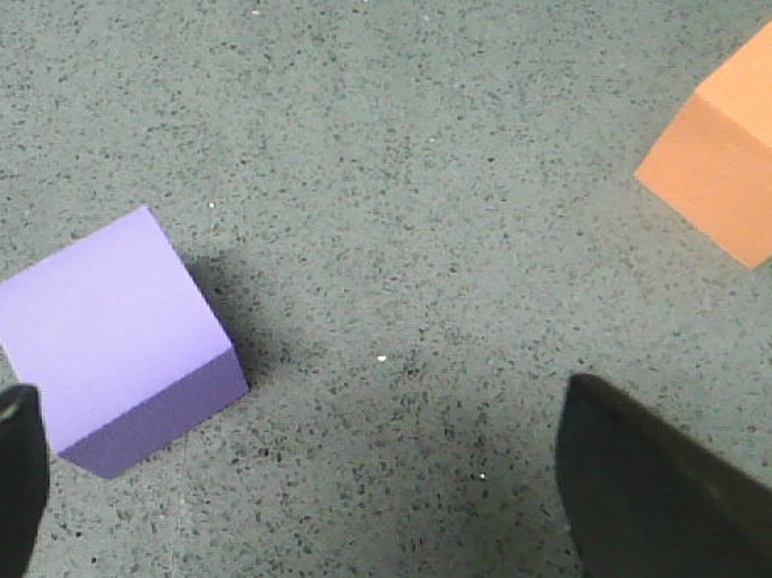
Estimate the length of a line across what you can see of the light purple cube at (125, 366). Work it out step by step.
Real size ≈ 7.9 cm
Edge pixels: (62, 251), (168, 442)
Apparent size = √((168 - 62)² + (442 - 251)²) = 218 px
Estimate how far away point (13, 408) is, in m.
0.104
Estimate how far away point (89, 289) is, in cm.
24.8
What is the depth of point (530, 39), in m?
0.360
